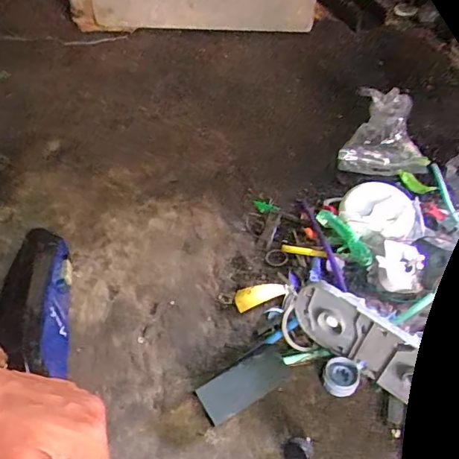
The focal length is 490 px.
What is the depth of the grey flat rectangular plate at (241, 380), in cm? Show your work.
Opposite edges: (203, 410), (282, 359)
Physical size: about 9.6 cm
Apparent size = sqrt((282 - 203)^2 + (410 - 359)^2) = 94 px
Distance = focal length * physical size / apparent size = 490 * 9.6 / 94 = 50.0 cm
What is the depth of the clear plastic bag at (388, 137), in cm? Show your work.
Opposite edges: (337, 161), (429, 161)
Physical size: about 13.9 cm
Apparent size = 429 - 337 = 92 px
Distance = focal length * physical size / apparent size = 490 * 13.9 / 92 = 74.0 cm
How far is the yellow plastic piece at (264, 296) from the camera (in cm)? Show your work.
Opposite edges: (236, 308), (287, 286)
Physical size: about 6.7 cm
Apparent size = sqrt((287 - 236)^2 + (308 - 286)^2) = 56 px
Distance = focal length * physical size / apparent size = 490 * 6.7 / 56 = 58.6 cm
